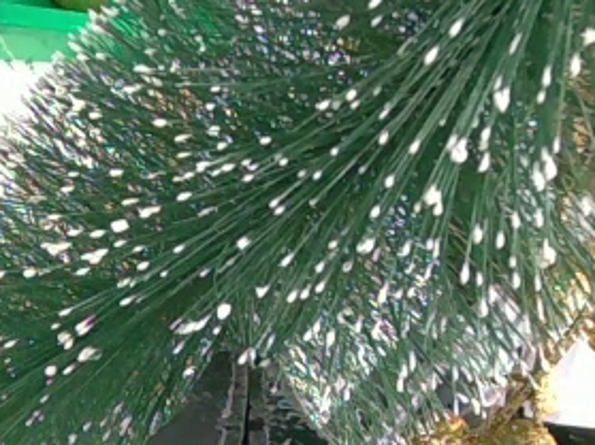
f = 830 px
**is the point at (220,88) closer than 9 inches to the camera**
yes

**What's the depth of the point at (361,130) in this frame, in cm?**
Around 14.2 centimeters.

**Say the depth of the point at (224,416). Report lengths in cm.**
About 11.3 centimeters.

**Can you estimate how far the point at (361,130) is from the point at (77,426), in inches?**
Best guess: 3.2 inches.

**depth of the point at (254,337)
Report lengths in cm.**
I'd estimate 14.9 centimeters.

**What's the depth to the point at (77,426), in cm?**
The depth is 16.3 centimeters.

